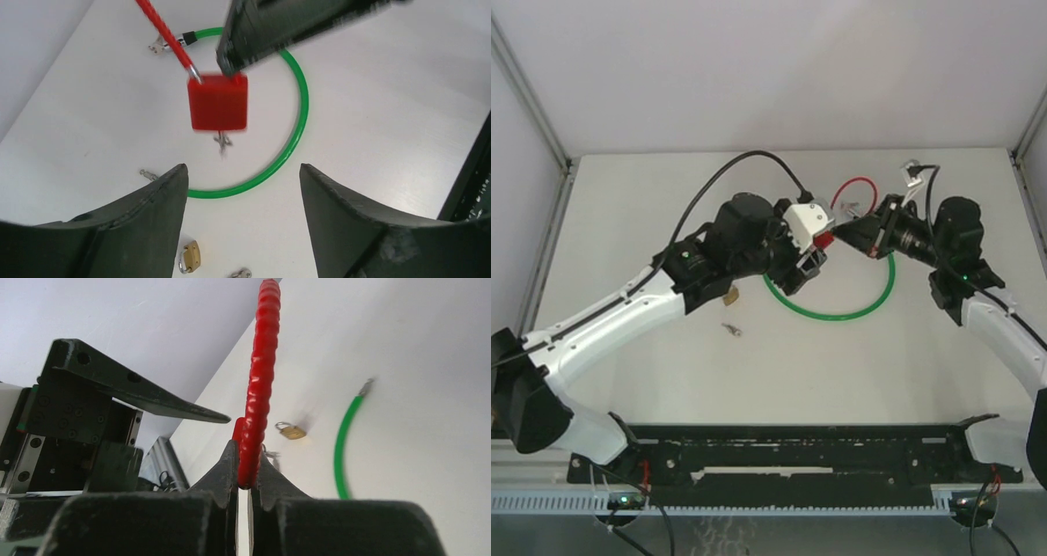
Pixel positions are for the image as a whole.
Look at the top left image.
Operator: how far till the fingertips are even with the red padlock @ (217, 103)
Roughly is fine.
Robot: 21 mm.
Operator: sideways move needed to align with the red padlock @ (217, 103)? Roughly is fine.
Robot: Left: 14 mm.
